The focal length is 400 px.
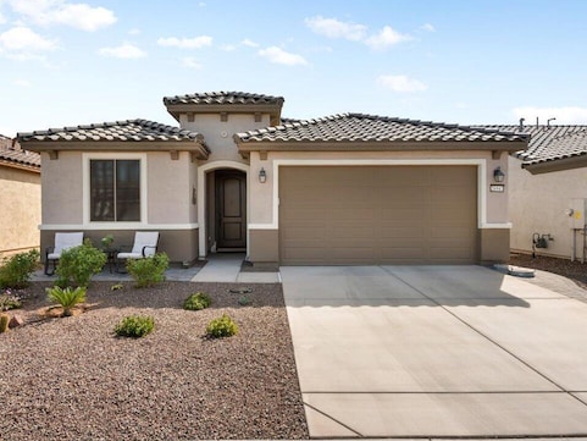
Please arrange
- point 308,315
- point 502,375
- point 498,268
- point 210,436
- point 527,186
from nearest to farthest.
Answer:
point 210,436 < point 502,375 < point 308,315 < point 498,268 < point 527,186

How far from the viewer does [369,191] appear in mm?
10402

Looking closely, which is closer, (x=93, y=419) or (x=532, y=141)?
(x=93, y=419)

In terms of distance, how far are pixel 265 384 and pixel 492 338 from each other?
319 centimetres

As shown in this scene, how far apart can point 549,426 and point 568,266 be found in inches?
381

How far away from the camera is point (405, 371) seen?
4220 millimetres

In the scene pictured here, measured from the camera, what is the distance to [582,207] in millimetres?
11644

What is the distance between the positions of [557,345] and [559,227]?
921 cm

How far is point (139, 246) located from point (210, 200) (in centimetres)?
368

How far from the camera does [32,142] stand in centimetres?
943

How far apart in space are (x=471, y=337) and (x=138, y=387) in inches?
162

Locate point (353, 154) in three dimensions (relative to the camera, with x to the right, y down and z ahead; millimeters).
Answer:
(1528, -1702, 10241)

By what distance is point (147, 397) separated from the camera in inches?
137

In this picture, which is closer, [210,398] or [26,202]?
[210,398]

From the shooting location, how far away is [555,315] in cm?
638

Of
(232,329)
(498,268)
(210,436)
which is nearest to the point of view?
(210,436)

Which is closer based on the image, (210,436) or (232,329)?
(210,436)

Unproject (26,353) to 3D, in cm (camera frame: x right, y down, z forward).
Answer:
(-307, 152, 441)

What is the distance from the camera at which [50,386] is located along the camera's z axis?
11.9ft

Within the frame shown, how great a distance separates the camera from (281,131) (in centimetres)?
1043

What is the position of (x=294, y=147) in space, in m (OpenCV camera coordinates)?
(0.02, -1.84, 9.88)

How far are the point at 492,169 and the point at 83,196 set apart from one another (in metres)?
10.5

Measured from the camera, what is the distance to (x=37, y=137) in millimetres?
9406
